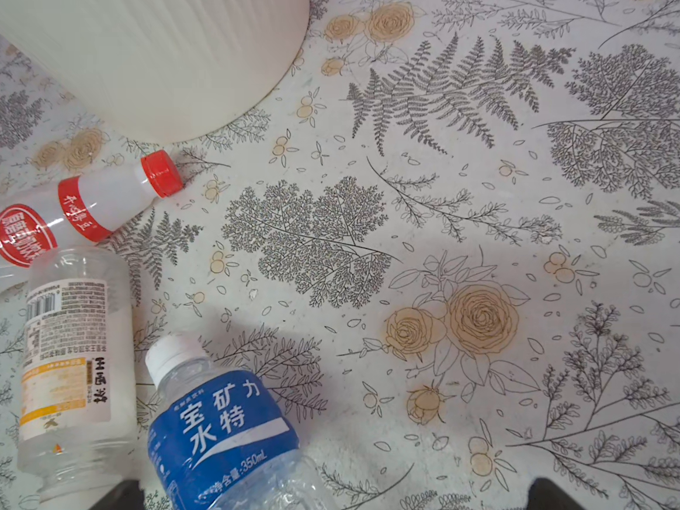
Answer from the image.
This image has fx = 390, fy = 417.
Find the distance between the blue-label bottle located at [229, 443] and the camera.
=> Its depth is about 0.172 m.
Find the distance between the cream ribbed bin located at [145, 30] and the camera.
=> 0.246 m.
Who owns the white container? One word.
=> Unknown
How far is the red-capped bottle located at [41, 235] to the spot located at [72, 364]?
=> Roughly 0.109 m.
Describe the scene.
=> Three plastic bottles lie on the left side of a surface covered with a floral and leaf pattern. One has a red cap, one has a blue label, and one is clear with a white and orange label. A large cream container stands at the top left, and dark tips show at the bottom edge.
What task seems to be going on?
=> The gripper seems to be about to pick up bottles, perhaps to put them in the white container.
